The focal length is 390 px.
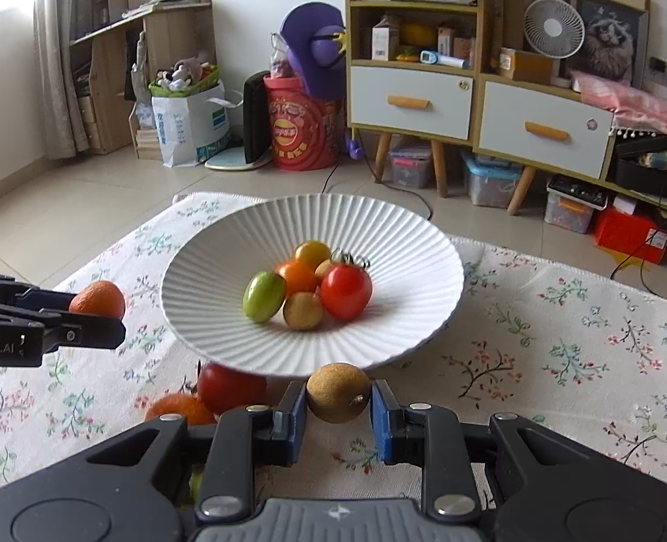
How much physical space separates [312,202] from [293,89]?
1.003 m

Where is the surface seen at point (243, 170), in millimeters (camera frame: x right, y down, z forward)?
(-327, -370, 1385)

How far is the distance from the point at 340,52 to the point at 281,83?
233mm

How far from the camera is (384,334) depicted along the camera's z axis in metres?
0.226

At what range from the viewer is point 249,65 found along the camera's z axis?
1464 mm

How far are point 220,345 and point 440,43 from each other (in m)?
1.131

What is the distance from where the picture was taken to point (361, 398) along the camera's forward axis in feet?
0.425

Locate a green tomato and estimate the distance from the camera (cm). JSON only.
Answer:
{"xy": [264, 295], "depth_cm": 24.5}

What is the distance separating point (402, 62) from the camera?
3.144 ft

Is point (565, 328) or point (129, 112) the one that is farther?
point (129, 112)

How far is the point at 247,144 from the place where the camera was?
129.5cm

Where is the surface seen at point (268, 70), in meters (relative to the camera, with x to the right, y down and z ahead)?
(-0.245, -0.768, 1.354)

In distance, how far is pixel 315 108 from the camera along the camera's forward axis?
1233 millimetres

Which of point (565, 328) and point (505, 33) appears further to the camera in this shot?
point (505, 33)

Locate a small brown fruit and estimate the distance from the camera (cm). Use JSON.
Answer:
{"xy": [339, 392], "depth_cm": 12.8}

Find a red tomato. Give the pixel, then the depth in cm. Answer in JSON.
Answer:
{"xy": [346, 292], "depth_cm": 24.9}

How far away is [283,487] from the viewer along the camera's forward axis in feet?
0.577

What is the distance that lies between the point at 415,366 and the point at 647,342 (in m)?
0.204

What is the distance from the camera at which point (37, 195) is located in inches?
57.11

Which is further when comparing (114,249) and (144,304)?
(114,249)
